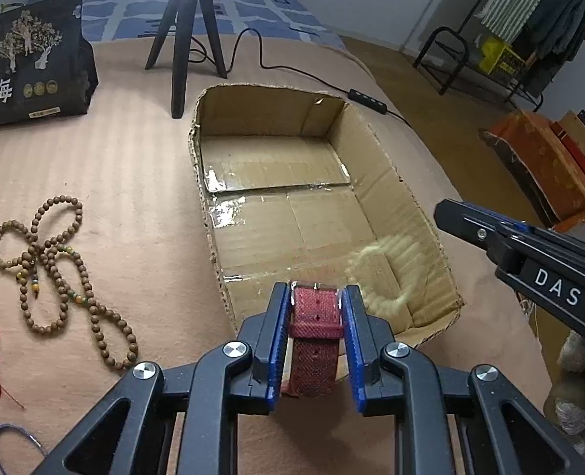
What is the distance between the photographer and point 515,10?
1.044 m

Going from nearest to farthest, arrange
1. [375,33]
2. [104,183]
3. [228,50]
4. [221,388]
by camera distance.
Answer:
[221,388] → [104,183] → [228,50] → [375,33]

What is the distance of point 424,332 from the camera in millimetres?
196

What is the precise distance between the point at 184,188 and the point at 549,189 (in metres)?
1.592

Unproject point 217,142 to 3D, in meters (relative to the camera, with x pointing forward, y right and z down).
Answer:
(0.289, -0.078, -0.096)

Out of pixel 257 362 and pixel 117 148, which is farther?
pixel 117 148

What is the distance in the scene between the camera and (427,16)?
1477mm

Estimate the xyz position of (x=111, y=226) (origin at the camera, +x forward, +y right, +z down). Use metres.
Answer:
(0.219, -0.154, -0.007)

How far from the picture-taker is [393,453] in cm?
18.6

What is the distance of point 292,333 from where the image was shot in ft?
0.340

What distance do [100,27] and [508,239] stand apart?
71.3cm

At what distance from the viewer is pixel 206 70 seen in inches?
14.69

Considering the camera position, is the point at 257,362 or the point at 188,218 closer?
the point at 257,362

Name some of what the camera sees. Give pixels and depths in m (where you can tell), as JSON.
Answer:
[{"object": "red watch strap", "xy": [316, 338], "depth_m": 0.104}, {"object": "long brown bead strand", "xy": [55, 270]}, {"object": "bed", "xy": [130, 183], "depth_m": 0.245}]

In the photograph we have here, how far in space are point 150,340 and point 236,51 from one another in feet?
1.491

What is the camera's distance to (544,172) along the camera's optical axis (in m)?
1.065

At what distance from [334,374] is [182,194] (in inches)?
8.29

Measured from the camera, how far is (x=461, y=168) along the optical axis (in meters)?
1.093
